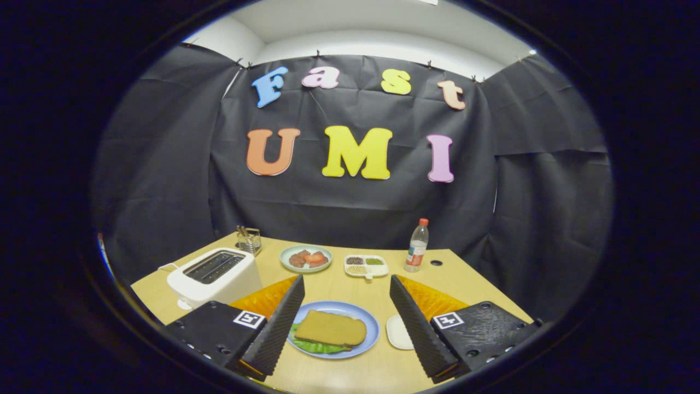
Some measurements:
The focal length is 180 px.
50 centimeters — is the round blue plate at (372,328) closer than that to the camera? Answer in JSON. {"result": true}
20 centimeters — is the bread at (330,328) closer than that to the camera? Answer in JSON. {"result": false}
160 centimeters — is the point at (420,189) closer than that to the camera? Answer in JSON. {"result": true}
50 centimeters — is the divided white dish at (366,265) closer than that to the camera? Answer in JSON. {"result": false}
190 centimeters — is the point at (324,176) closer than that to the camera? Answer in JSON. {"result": true}
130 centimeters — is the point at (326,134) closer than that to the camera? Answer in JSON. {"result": true}
